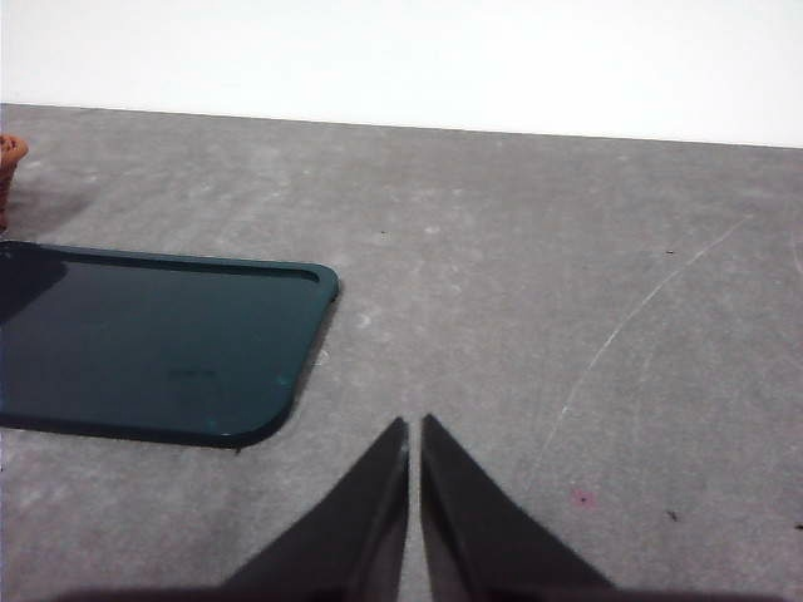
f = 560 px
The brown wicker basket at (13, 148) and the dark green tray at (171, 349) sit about 24.3 centimeters from each other.
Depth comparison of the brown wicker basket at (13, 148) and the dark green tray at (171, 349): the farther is the brown wicker basket.
